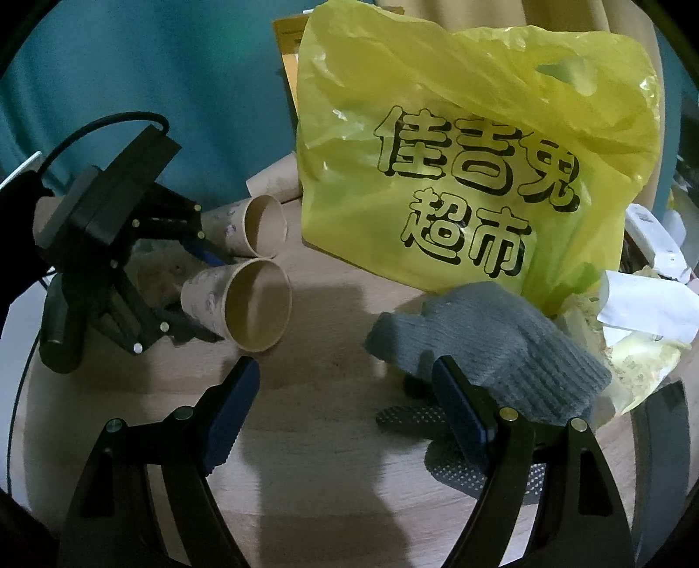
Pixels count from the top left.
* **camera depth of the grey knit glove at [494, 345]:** 118mm.
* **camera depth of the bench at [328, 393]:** 176mm.
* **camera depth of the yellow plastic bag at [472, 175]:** 166mm.
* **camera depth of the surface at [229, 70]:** 255mm.
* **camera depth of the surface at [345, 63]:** 151mm.
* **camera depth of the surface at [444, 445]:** 130mm.
